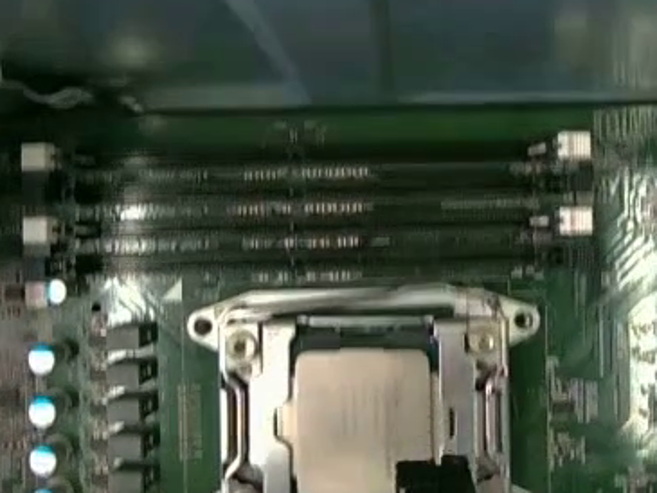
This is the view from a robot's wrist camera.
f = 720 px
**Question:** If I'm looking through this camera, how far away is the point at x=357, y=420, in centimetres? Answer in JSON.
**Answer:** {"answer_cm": 20.4}

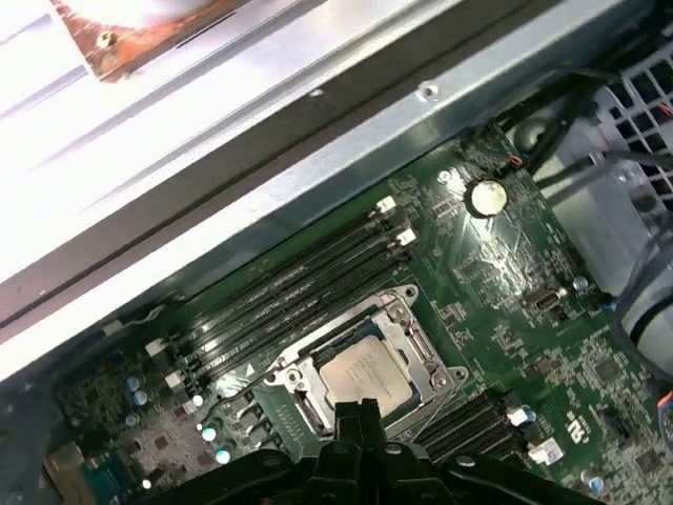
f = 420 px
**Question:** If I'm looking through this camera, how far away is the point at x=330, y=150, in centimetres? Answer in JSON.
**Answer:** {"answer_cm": 9.2}

